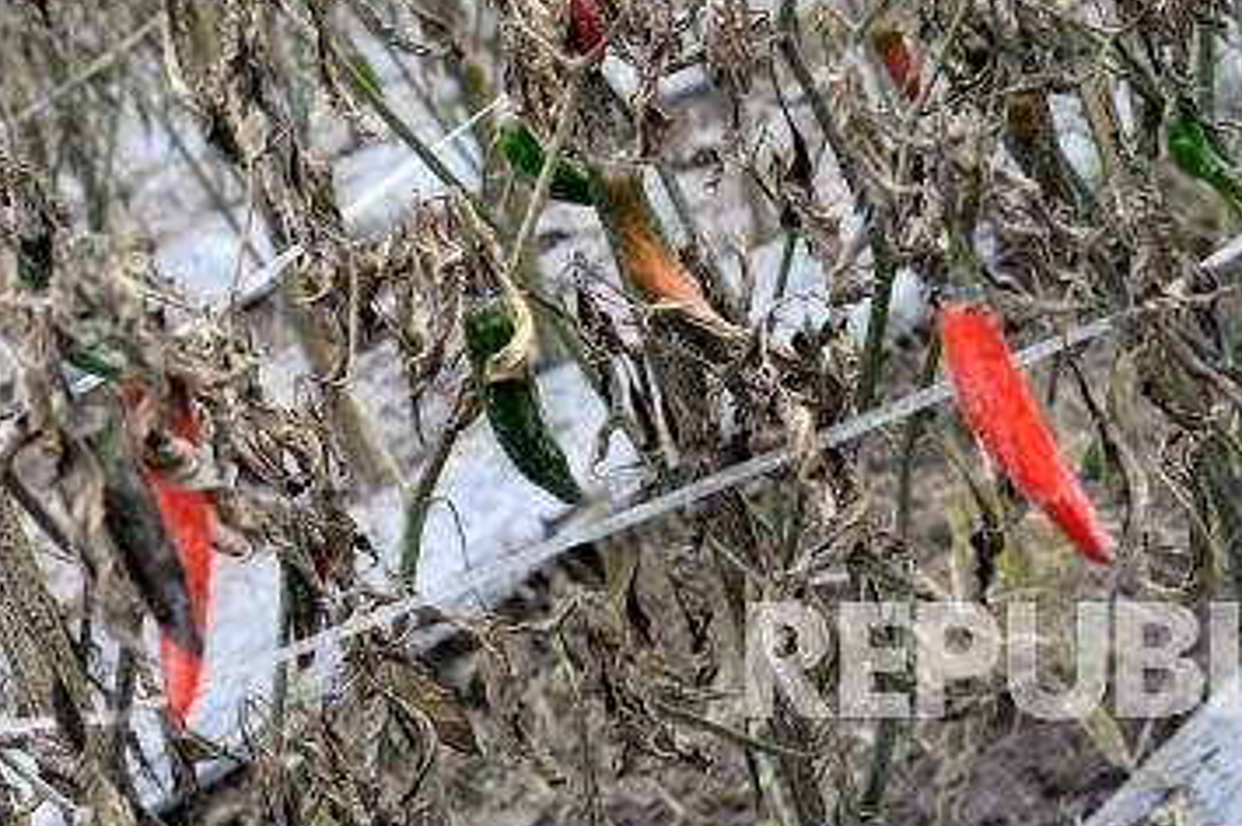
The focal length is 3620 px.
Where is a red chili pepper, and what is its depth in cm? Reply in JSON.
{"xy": [187, 554], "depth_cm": 114.3}
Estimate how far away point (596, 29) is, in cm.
132.5
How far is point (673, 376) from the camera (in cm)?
134.3
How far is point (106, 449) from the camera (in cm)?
111.5
